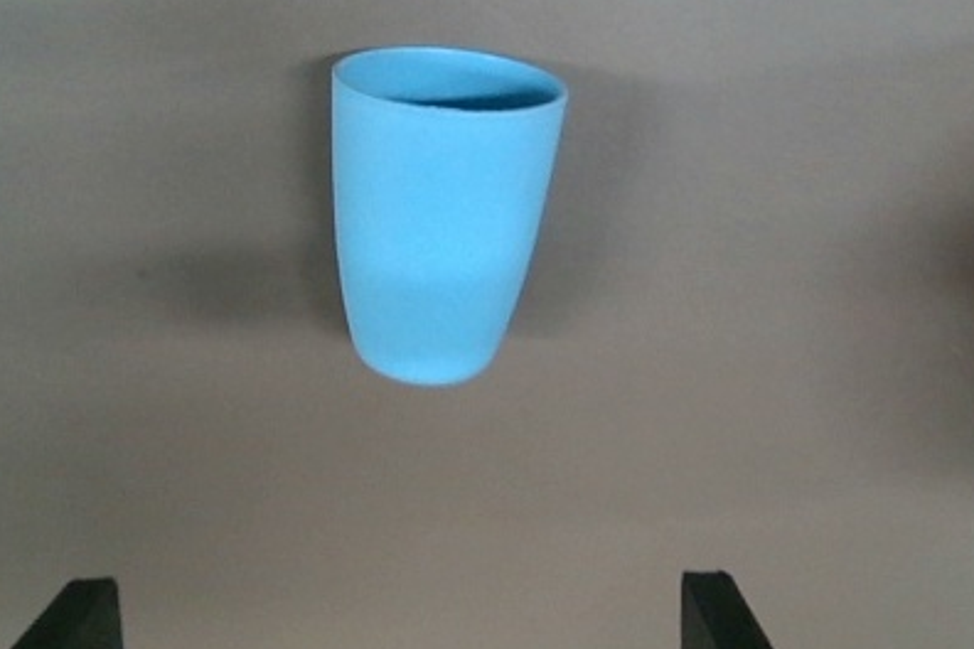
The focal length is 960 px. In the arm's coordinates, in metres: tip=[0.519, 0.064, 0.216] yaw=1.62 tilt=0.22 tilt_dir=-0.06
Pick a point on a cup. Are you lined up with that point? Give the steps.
Cup: pixel (439, 215)
Going straight down, the gripper lands at: (438, 275)
Gap right in the image ≈ 0.001 m
Gap up in the image ≈ 0.021 m
Image right, in the arm's axes = (cos(yaw), sin(yaw)) = (cos(1.62), sin(1.62)) = (-0.049, 0.999)
Image up, in the arm's axes = (-sin(yaw), cos(yaw)) = (-0.999, -0.049)
Move = gap right * image right + gap up * image up = 0.001 * (-0.049, 0.999) + 0.021 * (-0.999, -0.049) = (-0.021, 0.000) m
Goal = tip + move = (0.519, 0.064) + (-0.021, 0.000) = (0.498, 0.064) m
Distance to move = sqrt((-0.021)^2 + 0.000^2) = 0.021 m
Lined up (within 0.02 m)? 0.021 >= 0.02, so no
